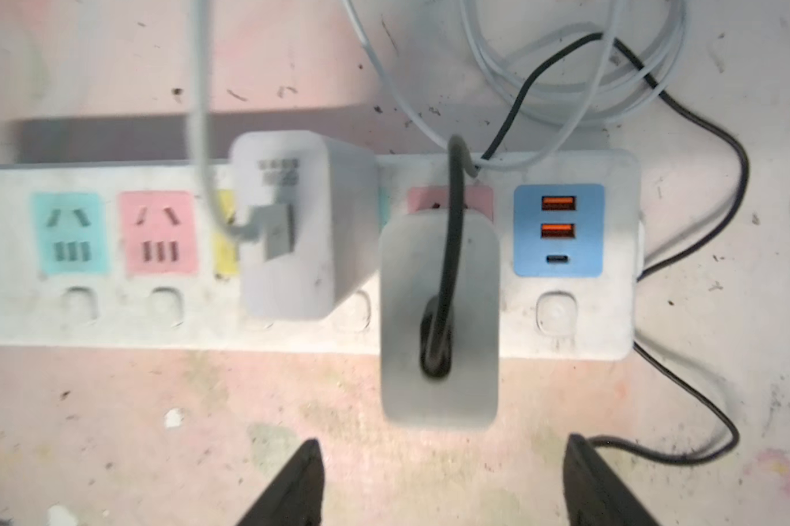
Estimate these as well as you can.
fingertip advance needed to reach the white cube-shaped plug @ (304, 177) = 3.9 cm
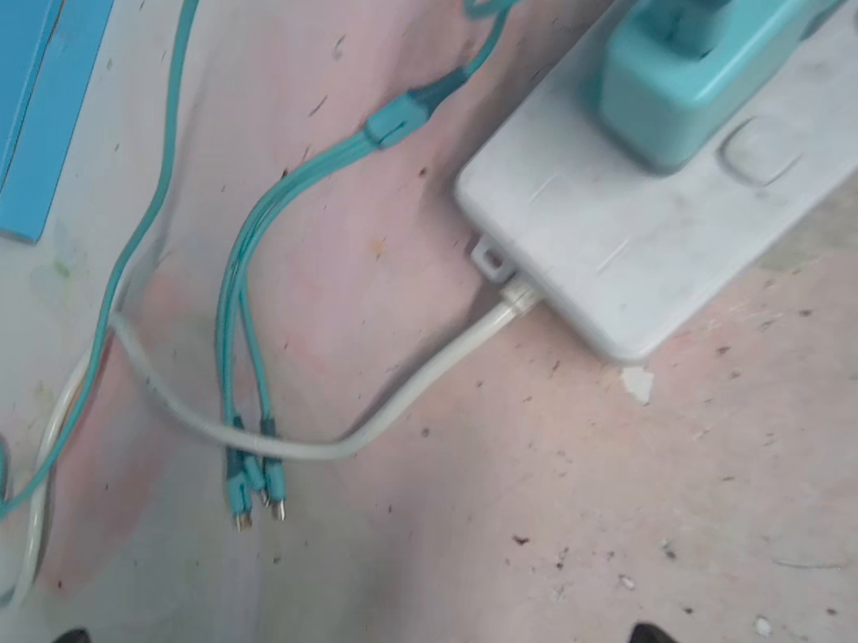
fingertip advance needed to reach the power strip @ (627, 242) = 8.5 cm
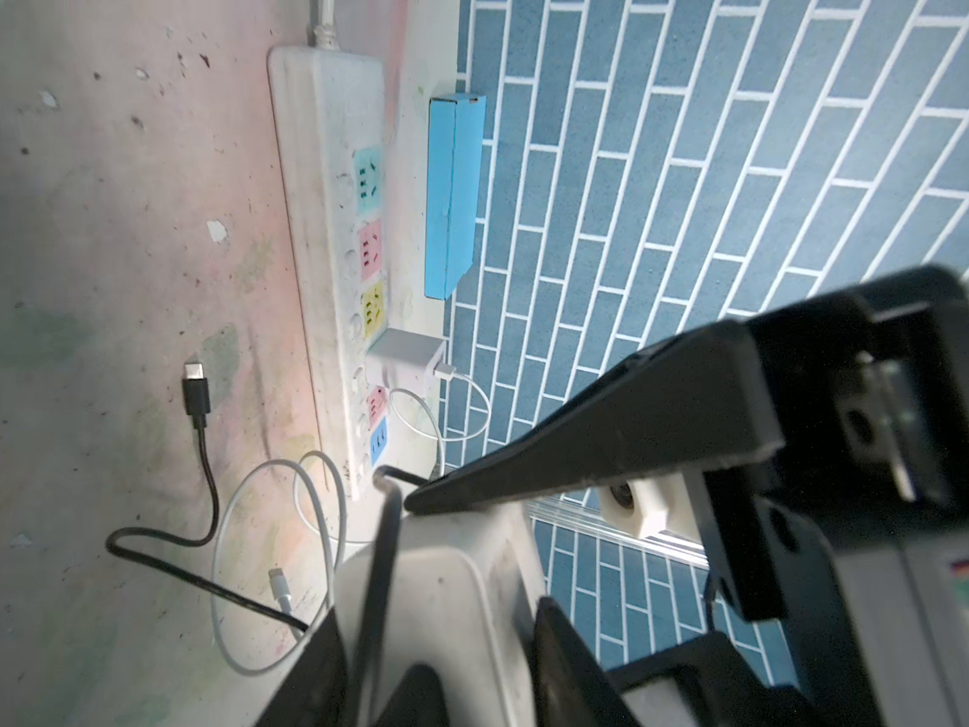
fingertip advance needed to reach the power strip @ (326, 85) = 18.5 cm
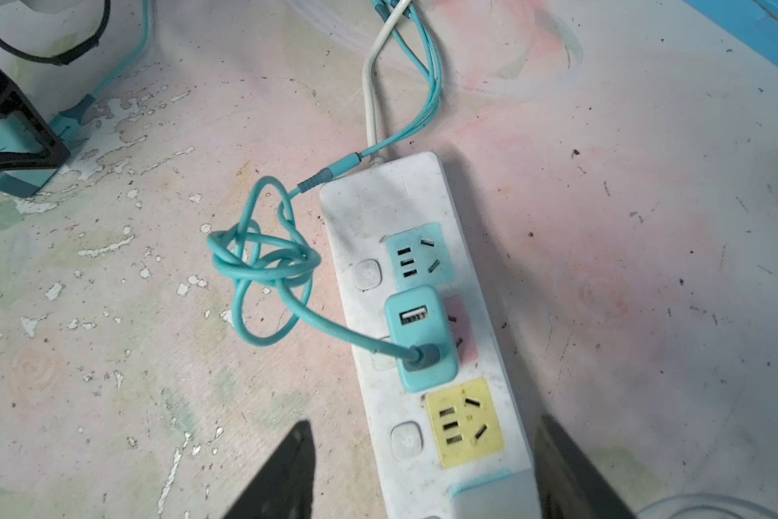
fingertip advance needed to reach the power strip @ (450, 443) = 6.8 cm
